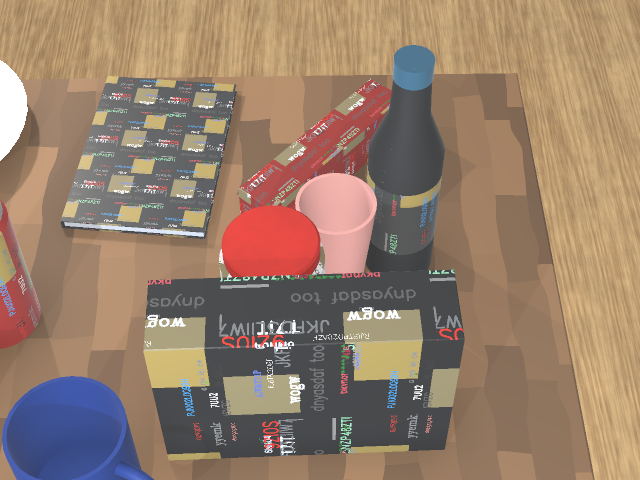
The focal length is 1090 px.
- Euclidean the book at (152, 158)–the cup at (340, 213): 8.5 inches
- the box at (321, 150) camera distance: 38.6 inches
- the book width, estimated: 5.3 inches
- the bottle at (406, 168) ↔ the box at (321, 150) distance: 6.2 inches
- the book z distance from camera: 40.5 inches
